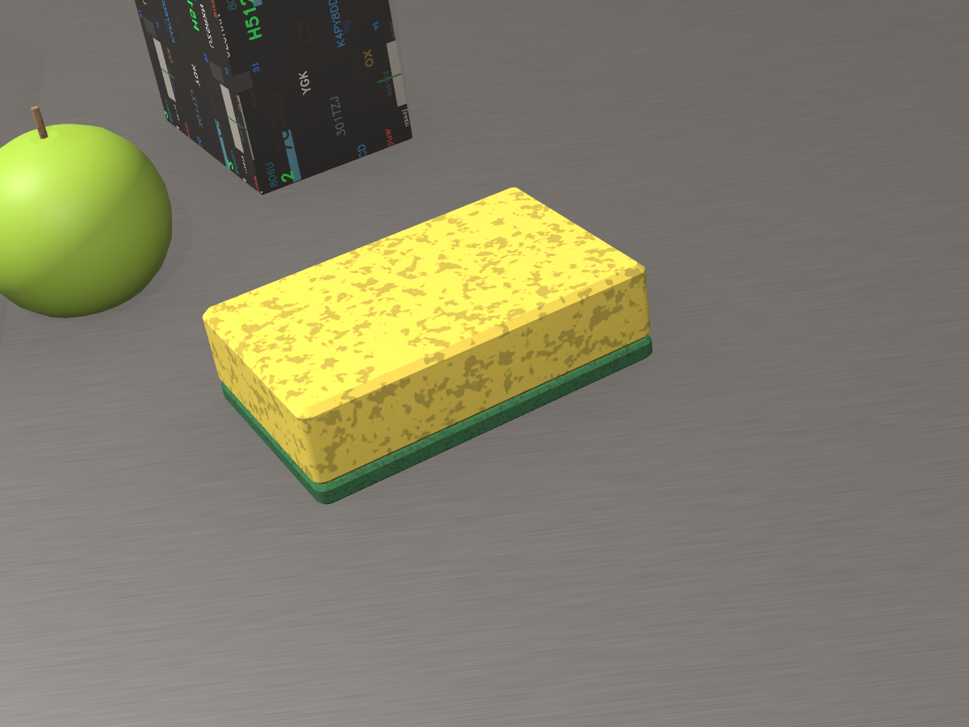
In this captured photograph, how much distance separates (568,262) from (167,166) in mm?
229

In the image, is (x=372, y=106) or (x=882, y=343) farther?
(x=372, y=106)

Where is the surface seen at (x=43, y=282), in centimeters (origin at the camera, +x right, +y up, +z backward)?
(-13.7, 2.5, -47.3)

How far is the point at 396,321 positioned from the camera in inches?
16.35

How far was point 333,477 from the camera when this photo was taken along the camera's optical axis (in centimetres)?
39.7

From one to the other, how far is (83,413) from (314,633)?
133mm

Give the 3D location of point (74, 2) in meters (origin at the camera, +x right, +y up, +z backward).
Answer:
(-0.211, 0.186, -0.787)

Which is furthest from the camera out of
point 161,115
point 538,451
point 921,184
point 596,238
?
point 161,115

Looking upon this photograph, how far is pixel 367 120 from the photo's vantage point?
1.882 feet

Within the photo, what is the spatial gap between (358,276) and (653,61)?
23.0 centimetres

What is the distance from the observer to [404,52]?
666 mm

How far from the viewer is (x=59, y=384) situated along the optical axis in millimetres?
471

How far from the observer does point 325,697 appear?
1.121 ft

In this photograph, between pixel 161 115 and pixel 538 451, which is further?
pixel 161 115

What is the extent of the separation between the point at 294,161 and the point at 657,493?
23.8 centimetres

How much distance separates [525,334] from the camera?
41.0 cm

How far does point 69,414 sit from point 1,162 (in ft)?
0.279

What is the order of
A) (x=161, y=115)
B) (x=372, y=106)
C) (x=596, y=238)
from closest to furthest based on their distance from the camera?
(x=596, y=238)
(x=372, y=106)
(x=161, y=115)

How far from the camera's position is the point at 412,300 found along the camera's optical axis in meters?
0.423

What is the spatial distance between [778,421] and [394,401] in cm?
10.2

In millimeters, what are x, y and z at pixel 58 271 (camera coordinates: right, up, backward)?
(-132, 29, -471)

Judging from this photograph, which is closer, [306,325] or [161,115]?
[306,325]

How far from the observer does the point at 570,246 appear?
1.433 ft
